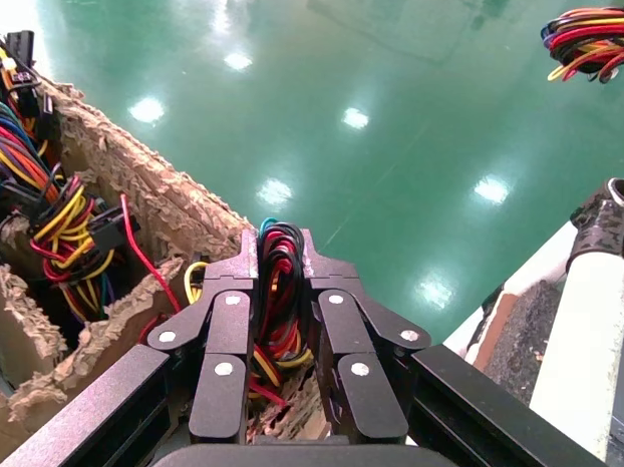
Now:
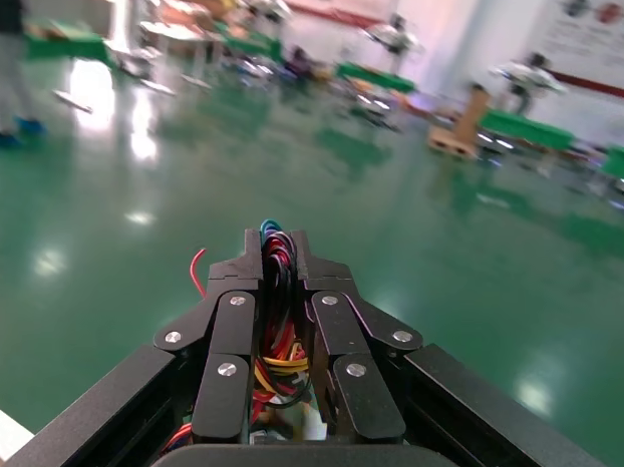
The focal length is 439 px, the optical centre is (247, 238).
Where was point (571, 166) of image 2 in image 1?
out of view
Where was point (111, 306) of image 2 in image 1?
[219, 153]
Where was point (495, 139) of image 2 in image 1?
out of view
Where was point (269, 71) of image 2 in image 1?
out of view
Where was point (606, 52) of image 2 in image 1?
out of view
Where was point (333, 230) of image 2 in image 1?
[469, 81]
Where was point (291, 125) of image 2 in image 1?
out of view
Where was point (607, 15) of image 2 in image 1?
out of view
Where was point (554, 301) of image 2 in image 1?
out of view
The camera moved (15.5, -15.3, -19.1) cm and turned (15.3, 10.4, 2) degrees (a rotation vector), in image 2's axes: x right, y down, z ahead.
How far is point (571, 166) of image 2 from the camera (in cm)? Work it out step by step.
Same point in image 1: out of view, so can't triangulate
Depth ≈ 494.0 cm
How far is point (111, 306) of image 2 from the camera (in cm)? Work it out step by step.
Same point in image 1: (219, 153)
Lens distortion: small
Without the rotation = (219, 153) rotated by (-15.3, -10.4, -2) degrees = (137, 273)
Disparity in y = 273 - 306 = -33 px
Pixels from centre = 273 - 238 = 35 px
Depth = (focal length * move down - pixels from centre * move ahead) / disparity = (439 * (-15.3) - 35 * (-19.1)) / (-33) = (-6716.7 - (-668.5)) / (-33) = -6048.2 / (-33) = 183.3 cm
